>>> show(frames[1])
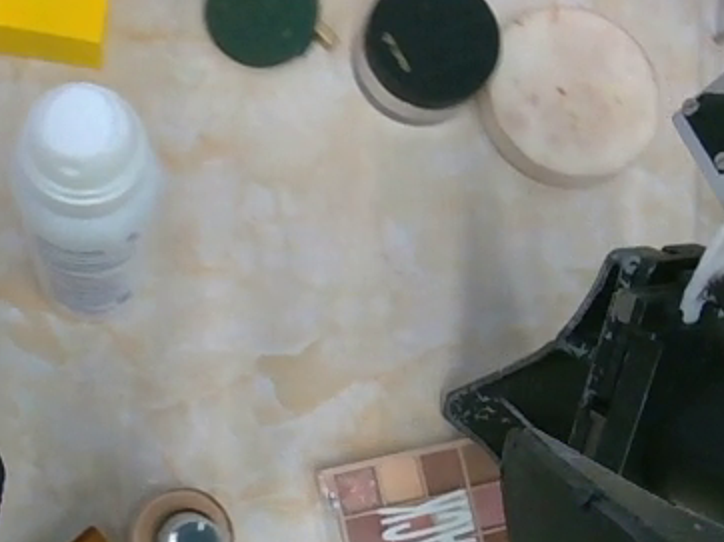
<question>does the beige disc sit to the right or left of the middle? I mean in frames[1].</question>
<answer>Right.</answer>
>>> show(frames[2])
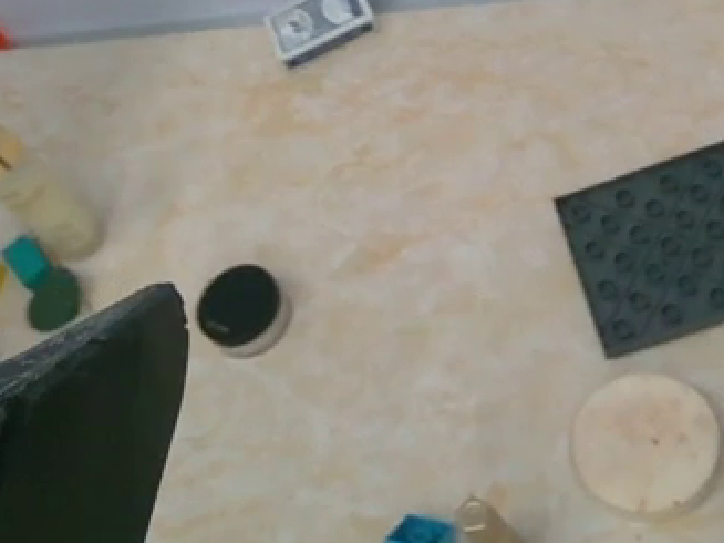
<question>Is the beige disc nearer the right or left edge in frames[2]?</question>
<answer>Right.</answer>
